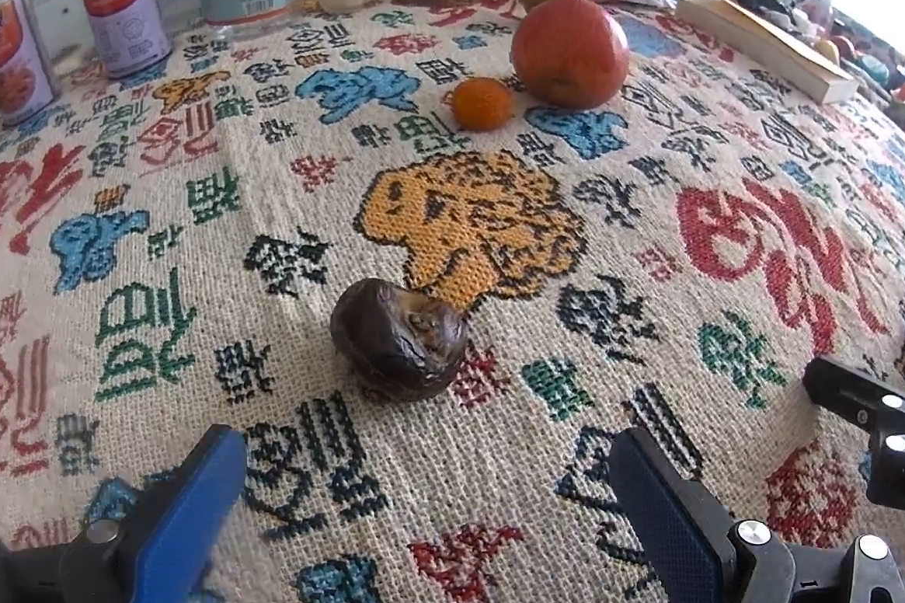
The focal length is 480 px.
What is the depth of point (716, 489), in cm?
12.1
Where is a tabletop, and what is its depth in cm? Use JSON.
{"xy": [663, 265], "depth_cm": 18.0}
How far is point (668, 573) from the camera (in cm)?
7.4
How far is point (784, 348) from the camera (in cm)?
15.3
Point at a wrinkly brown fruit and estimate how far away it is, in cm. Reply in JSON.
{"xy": [398, 340], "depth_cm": 12.4}
